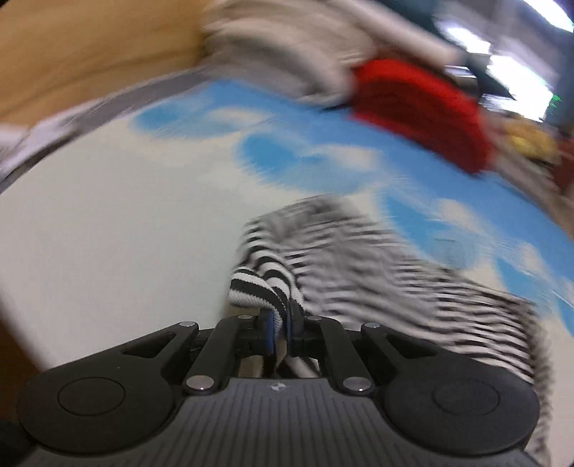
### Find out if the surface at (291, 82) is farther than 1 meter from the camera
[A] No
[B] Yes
[A]

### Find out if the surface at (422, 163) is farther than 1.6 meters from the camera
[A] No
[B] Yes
[A]

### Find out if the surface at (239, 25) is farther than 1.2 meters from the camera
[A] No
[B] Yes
[A]

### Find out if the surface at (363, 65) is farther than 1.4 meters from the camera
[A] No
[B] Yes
[A]

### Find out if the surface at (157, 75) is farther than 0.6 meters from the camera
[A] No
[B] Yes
[B]

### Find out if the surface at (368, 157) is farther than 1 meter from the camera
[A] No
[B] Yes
[A]

